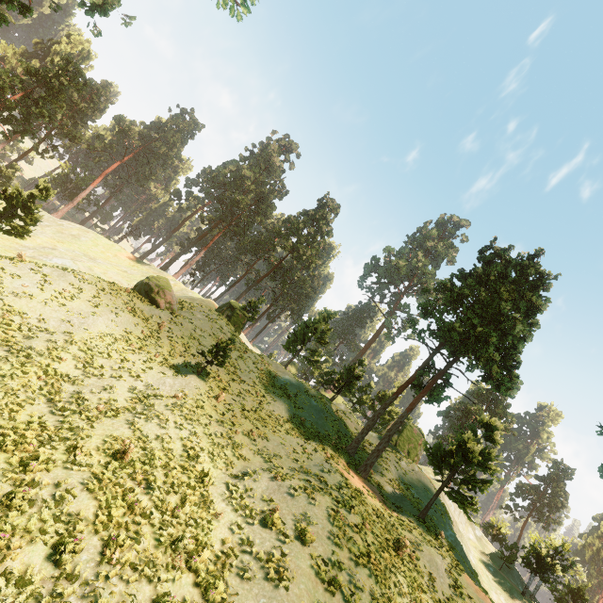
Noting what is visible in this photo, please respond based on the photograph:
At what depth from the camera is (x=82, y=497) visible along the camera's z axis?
31.3ft

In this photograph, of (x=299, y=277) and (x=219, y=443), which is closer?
(x=219, y=443)

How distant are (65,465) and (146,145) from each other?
2790 inches

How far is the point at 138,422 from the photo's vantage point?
48.4 feet

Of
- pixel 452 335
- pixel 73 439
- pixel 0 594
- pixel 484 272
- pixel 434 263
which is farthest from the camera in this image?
pixel 434 263

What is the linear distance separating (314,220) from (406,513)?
49.8 metres

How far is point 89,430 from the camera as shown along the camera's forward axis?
13.1 metres

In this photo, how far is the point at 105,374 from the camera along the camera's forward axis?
1742cm

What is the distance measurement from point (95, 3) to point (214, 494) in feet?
140

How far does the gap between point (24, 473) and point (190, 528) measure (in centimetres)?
556

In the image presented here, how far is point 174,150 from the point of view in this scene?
6450 centimetres

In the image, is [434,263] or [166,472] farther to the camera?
[434,263]

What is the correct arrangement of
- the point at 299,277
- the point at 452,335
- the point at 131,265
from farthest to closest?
the point at 299,277, the point at 131,265, the point at 452,335

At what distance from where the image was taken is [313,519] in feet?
42.9

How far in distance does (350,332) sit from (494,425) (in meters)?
57.5

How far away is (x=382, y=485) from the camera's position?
24359 mm

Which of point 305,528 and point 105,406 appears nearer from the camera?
point 305,528

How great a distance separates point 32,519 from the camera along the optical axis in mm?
8227

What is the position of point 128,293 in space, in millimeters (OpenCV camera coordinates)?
(-15080, -699, 26297)

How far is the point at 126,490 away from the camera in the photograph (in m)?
10.5

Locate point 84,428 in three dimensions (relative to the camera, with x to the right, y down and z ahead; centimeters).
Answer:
(-938, 547, 1302)

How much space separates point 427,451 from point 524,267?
1824cm

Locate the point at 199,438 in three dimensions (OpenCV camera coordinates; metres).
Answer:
(-5.38, 7.21, 15.86)
